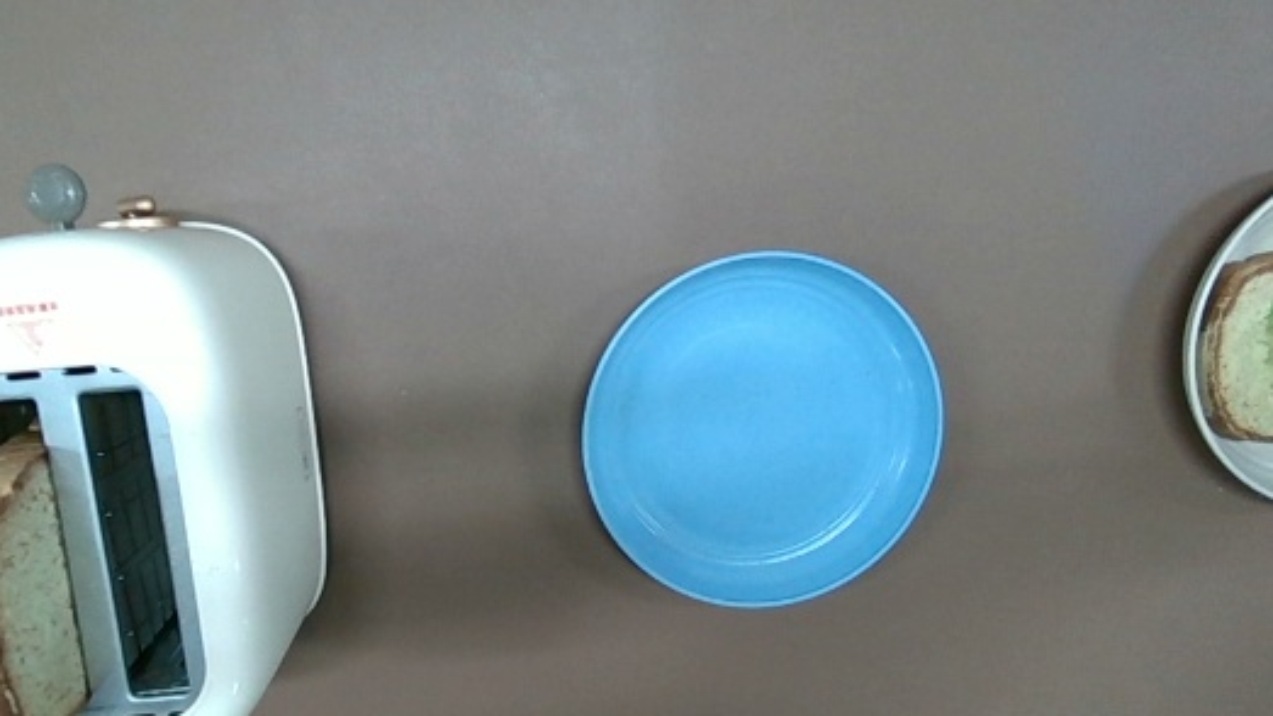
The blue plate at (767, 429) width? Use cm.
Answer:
19.8
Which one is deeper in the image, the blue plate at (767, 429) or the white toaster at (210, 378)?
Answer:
blue plate
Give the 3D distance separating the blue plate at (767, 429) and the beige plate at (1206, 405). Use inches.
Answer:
9.5
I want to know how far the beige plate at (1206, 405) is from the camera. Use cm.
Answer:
52.0
